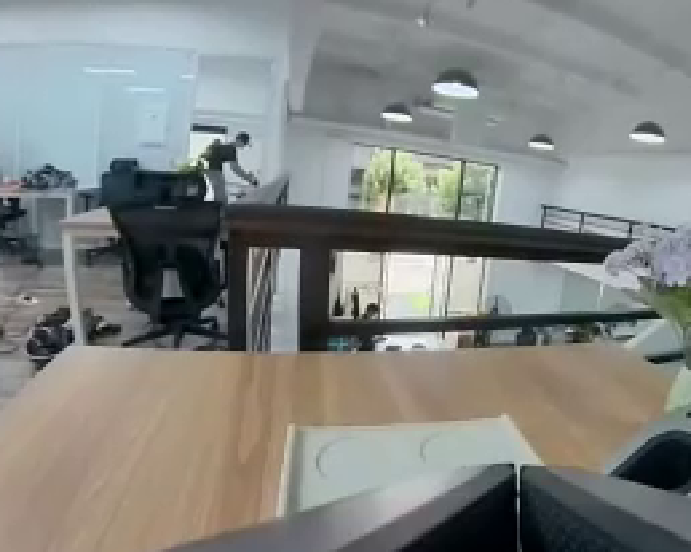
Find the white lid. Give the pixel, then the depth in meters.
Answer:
(400, 456), 0.391 meters

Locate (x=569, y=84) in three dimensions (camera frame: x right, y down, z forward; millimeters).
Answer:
(3281, -3121, 5332)

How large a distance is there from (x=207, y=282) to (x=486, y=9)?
444.3 cm

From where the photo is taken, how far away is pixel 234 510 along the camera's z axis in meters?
0.417

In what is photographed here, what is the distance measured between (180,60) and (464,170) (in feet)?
13.671

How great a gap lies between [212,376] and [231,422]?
0.467 feet

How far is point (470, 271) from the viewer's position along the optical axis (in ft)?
15.384

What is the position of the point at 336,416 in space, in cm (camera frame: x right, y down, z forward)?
(-2.0, 20.2, 59.5)

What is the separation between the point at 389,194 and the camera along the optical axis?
6.284m

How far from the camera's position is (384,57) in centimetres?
576.7

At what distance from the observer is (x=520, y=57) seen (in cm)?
484.1

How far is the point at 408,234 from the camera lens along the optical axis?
0.814m

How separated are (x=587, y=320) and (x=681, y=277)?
2.219 ft

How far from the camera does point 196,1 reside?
170.99 inches

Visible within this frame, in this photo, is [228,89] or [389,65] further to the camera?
[389,65]

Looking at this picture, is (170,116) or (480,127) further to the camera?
(480,127)

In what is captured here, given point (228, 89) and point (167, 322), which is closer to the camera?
point (167, 322)

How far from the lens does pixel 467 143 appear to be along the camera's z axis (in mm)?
6000
